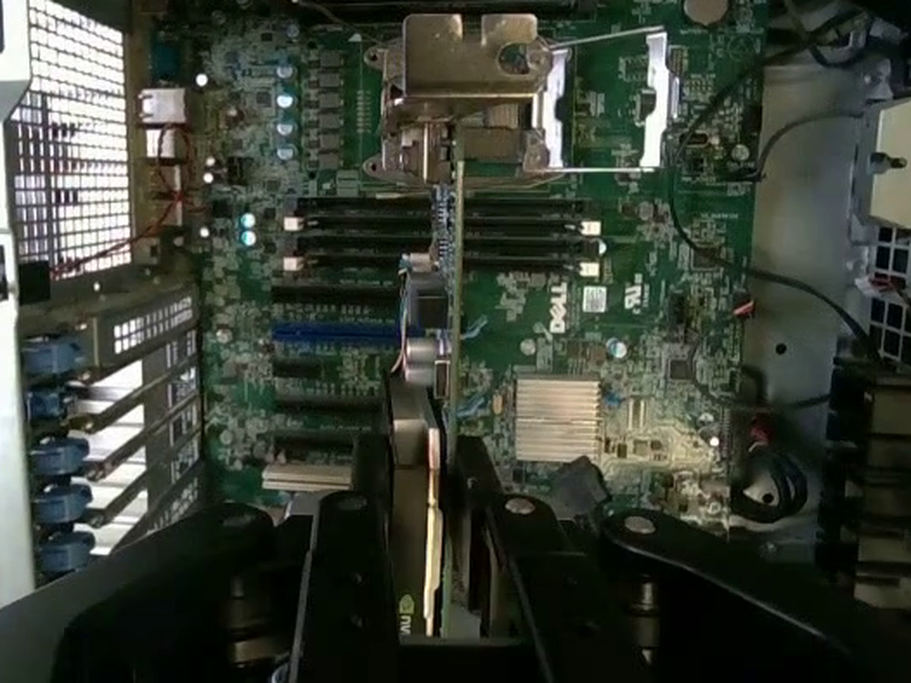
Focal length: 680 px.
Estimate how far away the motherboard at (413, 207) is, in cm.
34.7
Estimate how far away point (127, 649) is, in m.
0.083
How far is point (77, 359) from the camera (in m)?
0.266
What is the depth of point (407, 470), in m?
0.141
